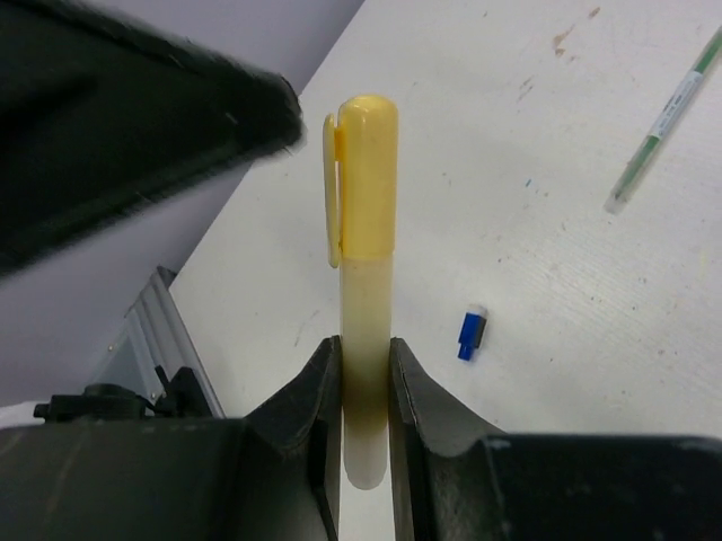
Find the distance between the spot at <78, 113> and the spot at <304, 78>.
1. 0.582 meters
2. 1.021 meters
1
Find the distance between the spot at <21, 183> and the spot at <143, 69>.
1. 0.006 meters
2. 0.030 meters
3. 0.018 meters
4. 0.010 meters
2
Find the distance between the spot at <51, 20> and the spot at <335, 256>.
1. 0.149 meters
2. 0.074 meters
2
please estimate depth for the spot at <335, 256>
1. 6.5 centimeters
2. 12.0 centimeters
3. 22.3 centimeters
2
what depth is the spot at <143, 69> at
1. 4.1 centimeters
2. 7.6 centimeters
2
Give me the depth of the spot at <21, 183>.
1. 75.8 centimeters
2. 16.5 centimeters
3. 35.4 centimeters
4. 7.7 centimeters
4
